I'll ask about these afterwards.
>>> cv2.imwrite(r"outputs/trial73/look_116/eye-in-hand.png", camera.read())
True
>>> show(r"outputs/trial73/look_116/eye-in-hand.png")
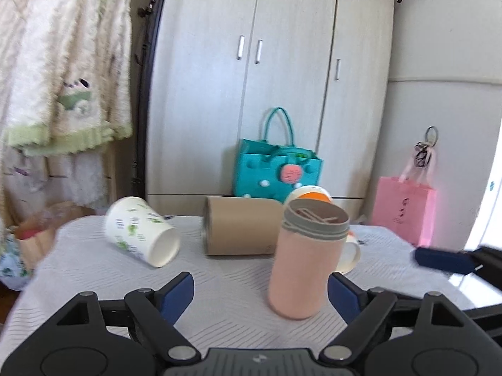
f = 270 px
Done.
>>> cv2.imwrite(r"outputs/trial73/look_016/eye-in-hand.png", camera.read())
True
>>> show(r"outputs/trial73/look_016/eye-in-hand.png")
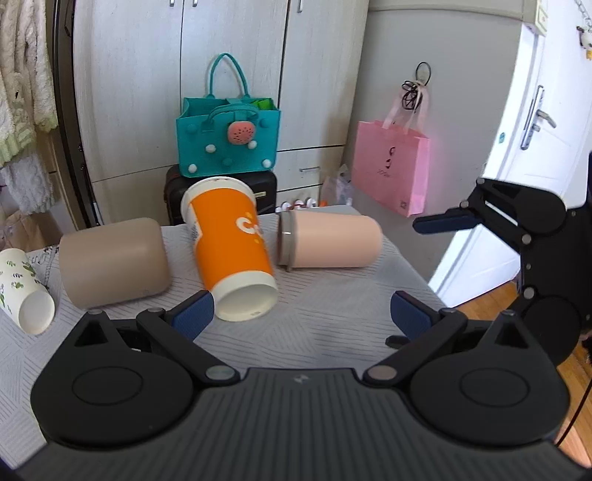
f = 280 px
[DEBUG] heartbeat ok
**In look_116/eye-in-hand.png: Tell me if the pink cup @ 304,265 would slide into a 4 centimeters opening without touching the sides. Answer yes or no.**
No.

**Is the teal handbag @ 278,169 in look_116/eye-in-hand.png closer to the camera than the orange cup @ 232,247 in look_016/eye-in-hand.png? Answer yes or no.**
No.

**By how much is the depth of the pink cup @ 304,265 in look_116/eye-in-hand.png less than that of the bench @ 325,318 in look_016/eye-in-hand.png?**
3.7 centimeters.

